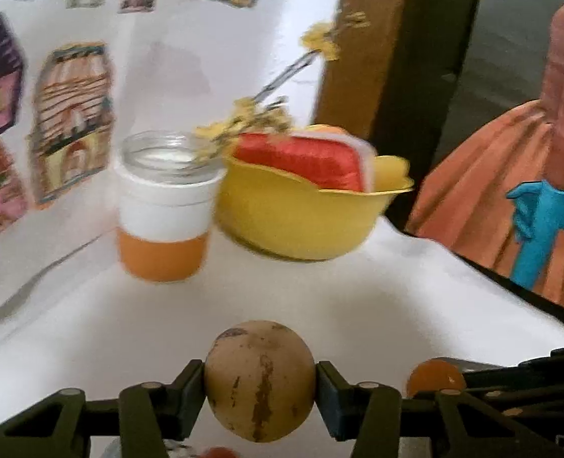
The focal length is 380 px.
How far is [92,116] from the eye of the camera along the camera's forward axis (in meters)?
0.224

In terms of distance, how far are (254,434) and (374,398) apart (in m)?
0.058

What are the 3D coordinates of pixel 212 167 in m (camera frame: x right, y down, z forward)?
(-0.051, -0.046, 0.273)

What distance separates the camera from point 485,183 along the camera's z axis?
2.015 feet

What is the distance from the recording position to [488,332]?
33.4 cm

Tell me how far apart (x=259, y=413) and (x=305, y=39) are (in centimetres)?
25.5

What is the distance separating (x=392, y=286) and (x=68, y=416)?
13.22 inches

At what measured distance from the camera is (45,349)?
0.199 m

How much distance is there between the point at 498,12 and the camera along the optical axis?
0.485 meters

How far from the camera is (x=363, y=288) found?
0.350 metres

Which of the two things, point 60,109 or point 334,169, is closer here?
point 60,109

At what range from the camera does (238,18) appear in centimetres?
34.4

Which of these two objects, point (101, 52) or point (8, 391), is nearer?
point (8, 391)

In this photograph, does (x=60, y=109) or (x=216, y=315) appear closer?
(x=60, y=109)

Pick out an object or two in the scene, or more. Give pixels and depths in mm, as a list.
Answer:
- white table [358,292]: 341 mm
- orange dress [559,171]: 542 mm
- tan fruit [260,379]: 127 mm

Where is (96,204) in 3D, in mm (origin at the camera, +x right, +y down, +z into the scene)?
(-140, -22, 261)

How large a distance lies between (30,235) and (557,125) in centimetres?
75.1

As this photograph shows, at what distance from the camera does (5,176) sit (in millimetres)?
165
